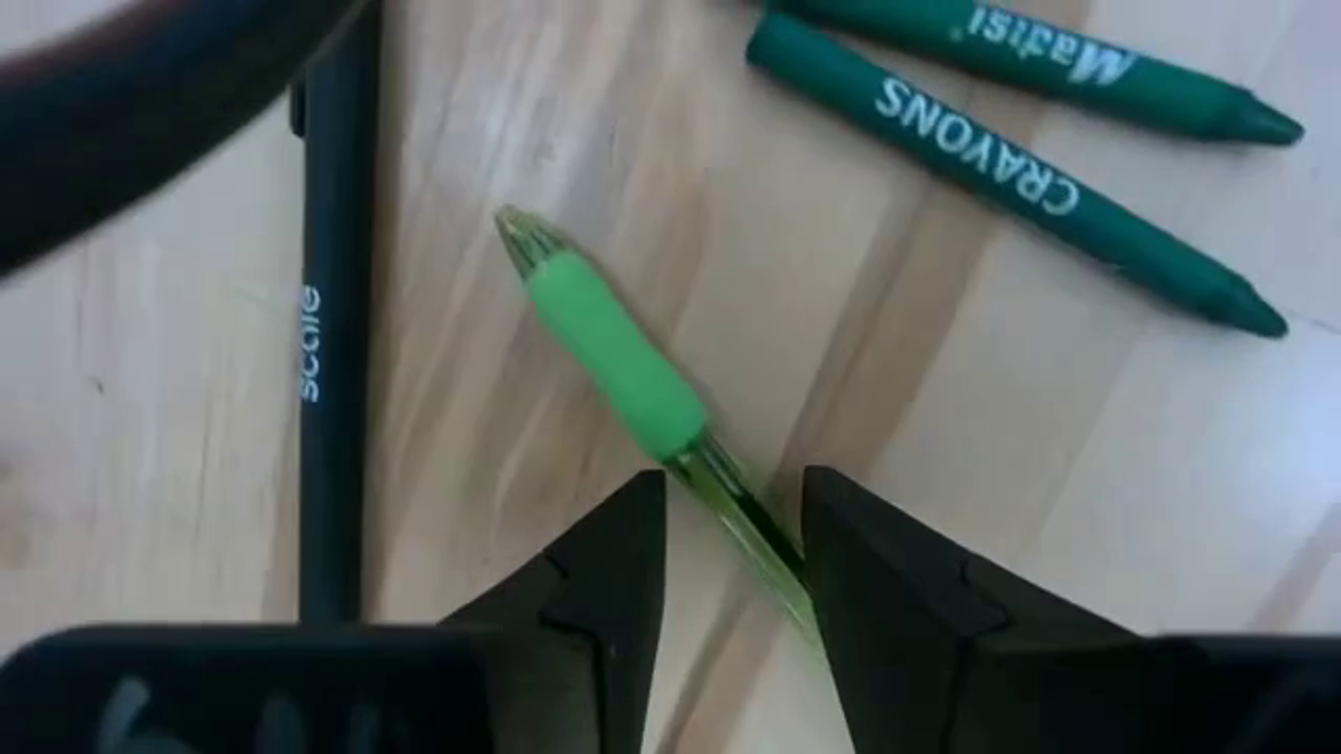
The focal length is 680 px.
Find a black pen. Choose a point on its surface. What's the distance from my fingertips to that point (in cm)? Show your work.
Where the fingertips would meet: at (738, 502), depth ≈ 11.0 cm
Black pen: at (338, 357), depth ≈ 11.0 cm
Ahead = object depth - fingertip depth = 11.0 - 11.0 = 0.0 cm
Right of the fingertips ≈ -6.5 cm
Down from the fingertips ≈ -2.3 cm
Total distance = √(ahead² + right² + down²) = √(0.0² + (-6.5)² + (-2.3)²) = 6.9 cm
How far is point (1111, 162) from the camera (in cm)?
10.3
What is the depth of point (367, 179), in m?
0.108
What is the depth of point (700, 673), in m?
0.121
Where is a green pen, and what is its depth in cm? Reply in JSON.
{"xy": [619, 365], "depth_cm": 10.2}
